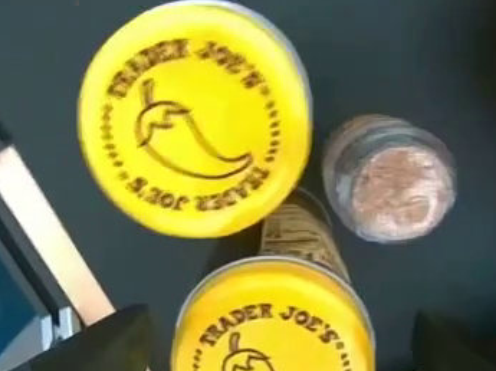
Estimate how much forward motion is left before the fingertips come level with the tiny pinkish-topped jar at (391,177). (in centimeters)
Close to 4.3 centimetres.

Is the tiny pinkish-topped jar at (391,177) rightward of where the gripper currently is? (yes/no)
Yes.

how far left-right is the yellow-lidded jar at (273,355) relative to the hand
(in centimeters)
It comes to 0.3 centimetres to the left.

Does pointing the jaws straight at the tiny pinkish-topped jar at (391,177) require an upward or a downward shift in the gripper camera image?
Nudge it up.

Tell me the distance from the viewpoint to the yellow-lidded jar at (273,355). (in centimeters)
About 10.7 centimetres from the camera.

